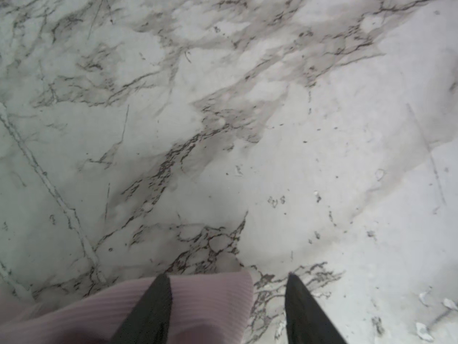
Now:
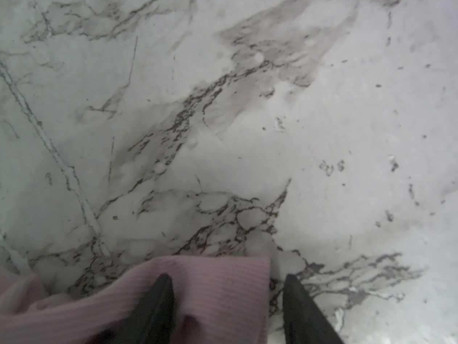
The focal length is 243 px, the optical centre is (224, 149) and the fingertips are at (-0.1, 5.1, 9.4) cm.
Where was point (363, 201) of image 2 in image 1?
[299, 225]
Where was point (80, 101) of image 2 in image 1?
[81, 155]
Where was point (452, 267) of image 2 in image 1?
[360, 270]
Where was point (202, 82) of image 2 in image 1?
[180, 139]
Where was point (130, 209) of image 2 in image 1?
[123, 241]
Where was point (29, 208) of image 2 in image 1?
[34, 246]
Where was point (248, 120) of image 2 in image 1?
[215, 167]
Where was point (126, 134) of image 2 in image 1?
[120, 181]
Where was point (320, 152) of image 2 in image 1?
[268, 190]
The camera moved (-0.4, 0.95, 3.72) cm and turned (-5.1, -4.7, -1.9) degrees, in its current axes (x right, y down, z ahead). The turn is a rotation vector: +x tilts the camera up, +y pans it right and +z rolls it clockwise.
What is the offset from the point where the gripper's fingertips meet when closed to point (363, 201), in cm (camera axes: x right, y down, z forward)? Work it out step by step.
Match in image 1: (299, 225)
Lens distortion: small
With the camera's turn undone = (299, 225) rotated by (5.1, 4.7, 1.9) degrees = (317, 206)
Shift in x = 317 - 363 = -46 px
Pixels from centre = 317 - 224 = 93 px
Depth = (focal length * move right - pixels from centre * move ahead) / shift = (243 * (-0.4) - 93 * 3.72) / (-46) = (-97.2 - 345.96) / (-46) = -443.16 / (-46) = 9.6 cm
Right of the camera ≈ 5.5 cm
Down from the camera ≈ 1.9 cm
From the fingertips = (right, down, depth) - fingertips = (5.5, 1.9, 9.6) - (-0.1, 5.1, 9.4) = (5.6, -3.2, 0.2) cm
If I closed now, would that point be between the fingertips? no
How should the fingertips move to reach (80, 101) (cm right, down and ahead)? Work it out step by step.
Match in image 1: (81, 155)
Lens distortion: small, but non-square pixels can throw off triangulation
Estimated depth ≈ 12.7 cm
Right of the camera = (x - centre x) * depth / focal length = (80 - 224) * 12.7 / 243 = -7.5 cm
Down from the camera = (y - centre y) * depth / focal length = (101 - 149) * 12.7 / 243 = -2.5 cm
From the fingertips = (right, down, depth) - fingertips = (-7.5, -2.5, 12.7) - (-0.1, 5.1, 9.4) = (-7.4, -7.6, 3.3) cm
If I closed now, would that point be between the fingertips? no
